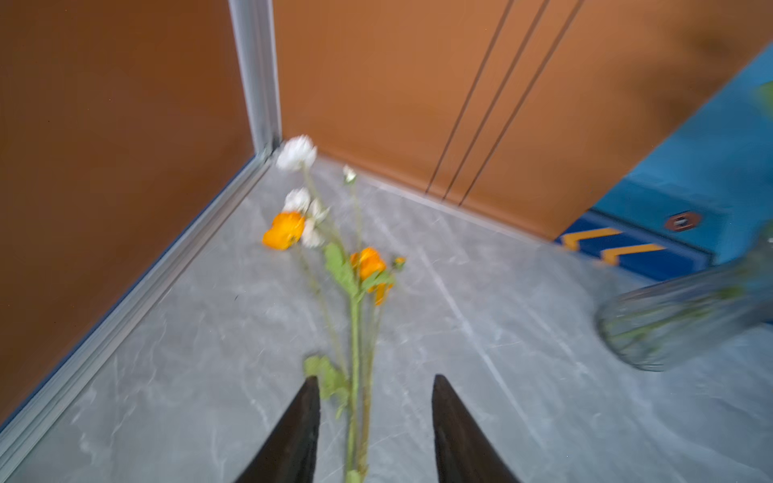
What's the physical length of the orange-yellow flower at (286, 232)? No need to be exact.
Approx. 6 centimeters
